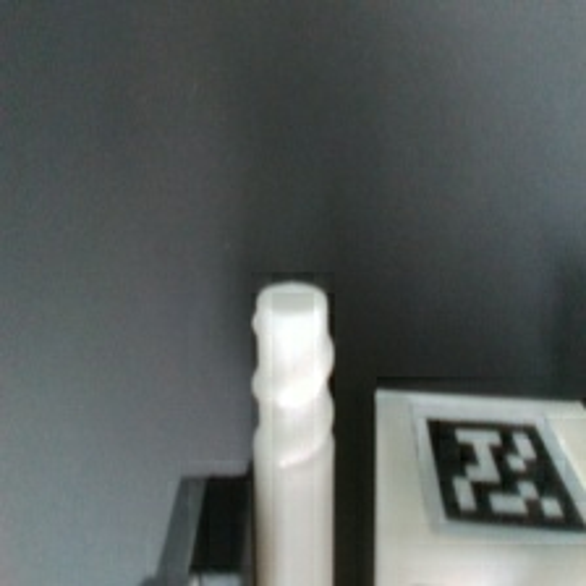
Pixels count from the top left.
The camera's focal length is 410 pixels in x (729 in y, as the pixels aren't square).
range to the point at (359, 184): 9.2 cm
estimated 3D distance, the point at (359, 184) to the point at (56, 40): 7.3 cm
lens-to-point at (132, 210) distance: 10.0 cm
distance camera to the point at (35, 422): 11.4 cm
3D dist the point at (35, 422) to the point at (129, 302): 3.6 cm
